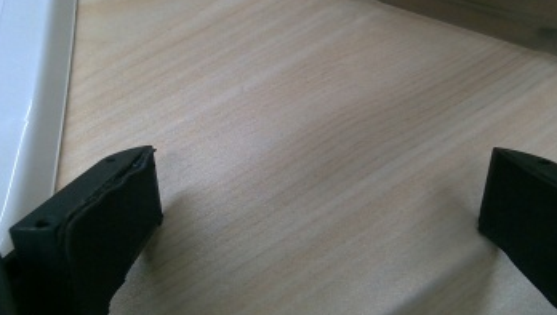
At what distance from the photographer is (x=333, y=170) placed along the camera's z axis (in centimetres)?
10.9

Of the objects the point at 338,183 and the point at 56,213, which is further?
the point at 338,183

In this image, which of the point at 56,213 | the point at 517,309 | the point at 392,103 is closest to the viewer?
the point at 56,213

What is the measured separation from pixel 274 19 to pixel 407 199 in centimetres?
8.3

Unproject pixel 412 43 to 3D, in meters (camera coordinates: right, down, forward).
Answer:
(0.051, -0.043, 0.128)

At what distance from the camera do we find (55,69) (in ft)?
0.408

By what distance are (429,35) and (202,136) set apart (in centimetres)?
9.3

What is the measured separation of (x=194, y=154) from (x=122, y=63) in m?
0.047

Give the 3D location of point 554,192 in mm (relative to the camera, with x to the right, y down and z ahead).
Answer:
(55, 7, 68)

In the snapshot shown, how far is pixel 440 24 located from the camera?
132 millimetres

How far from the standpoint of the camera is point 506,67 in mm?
123

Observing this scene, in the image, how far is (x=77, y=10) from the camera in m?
0.138

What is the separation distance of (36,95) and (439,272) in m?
0.138

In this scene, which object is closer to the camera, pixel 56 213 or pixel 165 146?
pixel 56 213

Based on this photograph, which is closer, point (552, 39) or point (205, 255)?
point (205, 255)

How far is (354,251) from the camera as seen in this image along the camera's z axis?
0.100 m

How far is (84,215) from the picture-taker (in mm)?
63

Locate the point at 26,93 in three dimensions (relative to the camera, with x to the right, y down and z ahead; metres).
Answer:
(-0.084, -0.021, 0.116)

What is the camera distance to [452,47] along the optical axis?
0.418ft

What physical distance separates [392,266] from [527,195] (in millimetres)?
39

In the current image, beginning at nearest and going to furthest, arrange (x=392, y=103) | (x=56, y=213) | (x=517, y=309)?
1. (x=56, y=213)
2. (x=517, y=309)
3. (x=392, y=103)

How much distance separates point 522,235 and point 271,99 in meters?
0.081

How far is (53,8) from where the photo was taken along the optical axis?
0.133 meters
